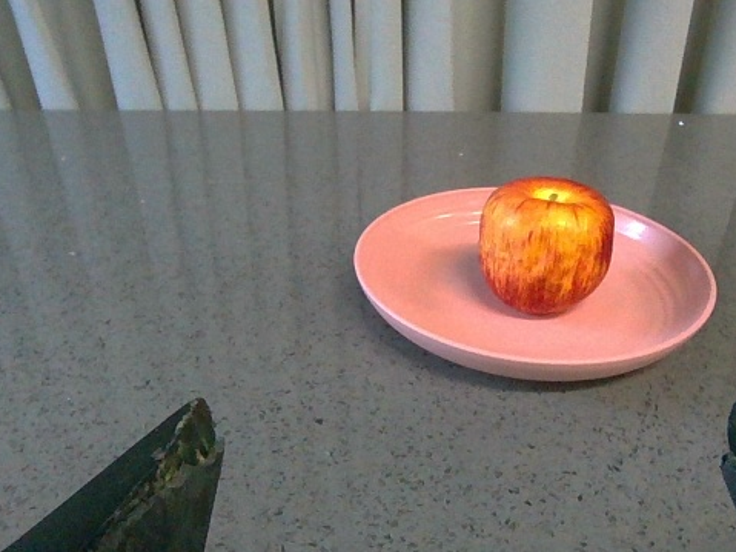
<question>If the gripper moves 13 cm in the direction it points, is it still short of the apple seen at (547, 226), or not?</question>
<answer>Yes</answer>
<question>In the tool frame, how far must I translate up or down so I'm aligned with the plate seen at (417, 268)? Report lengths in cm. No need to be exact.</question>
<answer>Down by 11 cm</answer>
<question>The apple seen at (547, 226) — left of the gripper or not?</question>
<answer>No</answer>
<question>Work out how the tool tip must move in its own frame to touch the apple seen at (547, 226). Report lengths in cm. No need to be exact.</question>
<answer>Right by 6 cm / down by 6 cm / forward by 19 cm</answer>
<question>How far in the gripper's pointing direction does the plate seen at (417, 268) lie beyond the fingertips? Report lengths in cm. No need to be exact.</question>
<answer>About 25 cm</answer>
